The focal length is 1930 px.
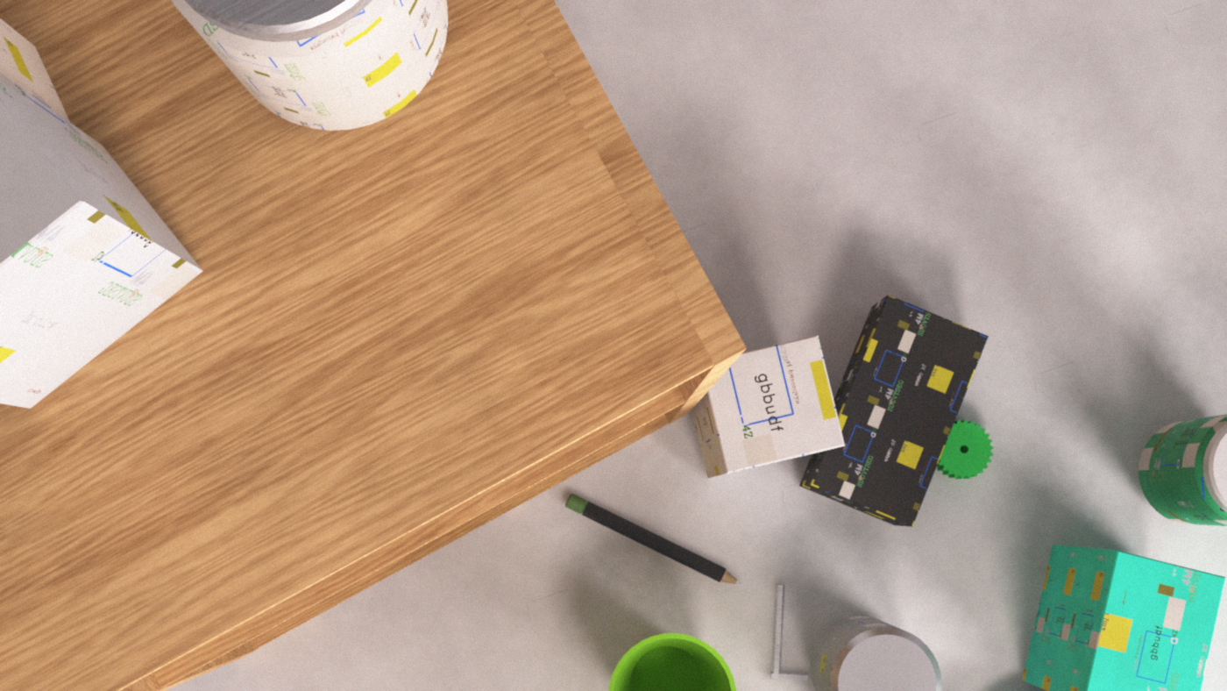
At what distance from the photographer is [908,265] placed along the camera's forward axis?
128.0 centimetres

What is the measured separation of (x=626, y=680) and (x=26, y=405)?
1.913 feet

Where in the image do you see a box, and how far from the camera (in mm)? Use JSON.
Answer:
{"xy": [896, 410], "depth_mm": 1196}

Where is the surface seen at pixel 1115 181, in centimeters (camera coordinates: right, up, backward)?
(33.4, 10.9, -128.5)

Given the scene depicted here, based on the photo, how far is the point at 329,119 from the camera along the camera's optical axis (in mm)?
716

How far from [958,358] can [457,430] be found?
21.28 inches

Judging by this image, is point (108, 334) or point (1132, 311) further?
point (1132, 311)

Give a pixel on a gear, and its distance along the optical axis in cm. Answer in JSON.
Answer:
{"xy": [970, 452], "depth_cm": 124.8}

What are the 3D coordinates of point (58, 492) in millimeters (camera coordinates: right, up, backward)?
(-210, -55, -730)

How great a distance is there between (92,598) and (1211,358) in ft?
2.662

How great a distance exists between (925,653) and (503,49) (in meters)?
0.541

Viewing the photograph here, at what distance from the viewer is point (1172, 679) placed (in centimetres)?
109.8

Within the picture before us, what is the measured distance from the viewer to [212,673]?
49.46 inches

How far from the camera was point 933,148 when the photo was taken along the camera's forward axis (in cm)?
128.7

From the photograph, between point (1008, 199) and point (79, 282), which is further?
point (1008, 199)

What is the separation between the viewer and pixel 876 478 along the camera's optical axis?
46.93 inches

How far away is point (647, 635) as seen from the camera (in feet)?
4.132

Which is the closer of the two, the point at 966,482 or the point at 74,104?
the point at 74,104

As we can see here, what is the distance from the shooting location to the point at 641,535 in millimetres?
1255
